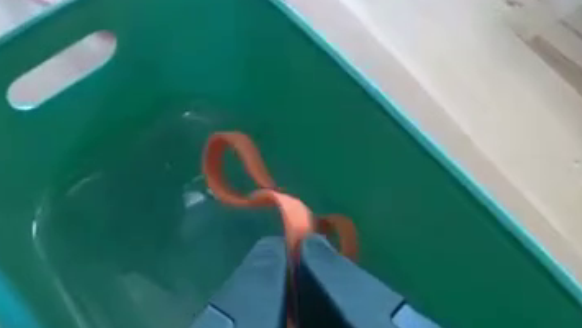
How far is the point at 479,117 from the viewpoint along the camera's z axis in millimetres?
191

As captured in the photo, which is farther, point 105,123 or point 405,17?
point 405,17

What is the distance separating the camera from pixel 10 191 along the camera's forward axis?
154 millimetres

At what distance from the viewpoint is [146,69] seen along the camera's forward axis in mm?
162

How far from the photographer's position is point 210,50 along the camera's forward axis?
0.526 feet

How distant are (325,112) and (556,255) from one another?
9.0cm

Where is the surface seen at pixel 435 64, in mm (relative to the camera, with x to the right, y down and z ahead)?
(52, -36, 200)

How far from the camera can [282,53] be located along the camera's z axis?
0.463ft

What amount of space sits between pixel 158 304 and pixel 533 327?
100 mm

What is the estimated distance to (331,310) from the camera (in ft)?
0.245

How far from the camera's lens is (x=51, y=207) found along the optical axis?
0.167m

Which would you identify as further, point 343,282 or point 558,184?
point 558,184

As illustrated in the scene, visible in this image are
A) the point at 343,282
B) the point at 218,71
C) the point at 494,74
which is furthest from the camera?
the point at 494,74

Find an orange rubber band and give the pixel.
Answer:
[235, 176]

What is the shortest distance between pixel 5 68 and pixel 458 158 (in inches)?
5.59

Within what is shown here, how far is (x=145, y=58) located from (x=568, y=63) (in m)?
0.150

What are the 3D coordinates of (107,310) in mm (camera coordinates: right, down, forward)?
(-56, 44, 157)

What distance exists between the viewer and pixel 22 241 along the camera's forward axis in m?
0.157
